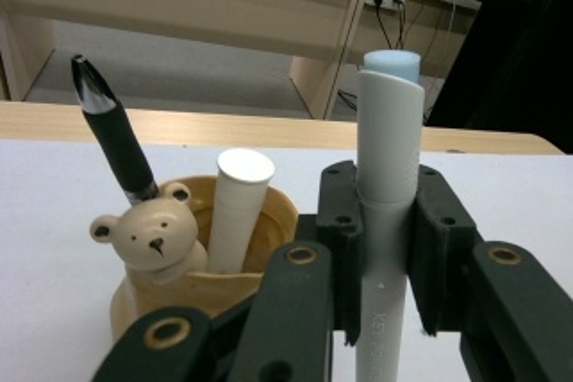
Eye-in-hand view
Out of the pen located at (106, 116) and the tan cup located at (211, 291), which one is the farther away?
The tan cup
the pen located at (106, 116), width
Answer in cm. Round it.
1 centimeter
